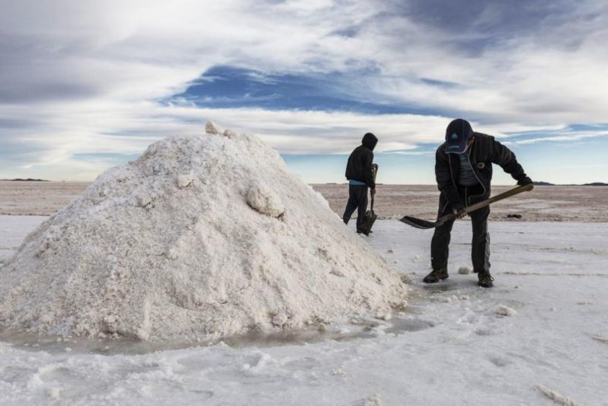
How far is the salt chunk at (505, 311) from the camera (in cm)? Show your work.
Edges: (495, 308), (516, 313)
Real size ~ 17.1 cm
Apparent size = sqrt((516 - 495)**2 + (313 - 308)**2) = 22 px
Focal length ~ 510 px
Distance from the camera = focal length * real size / apparent size = 510 * 17.1 / 22 = 396.4 cm
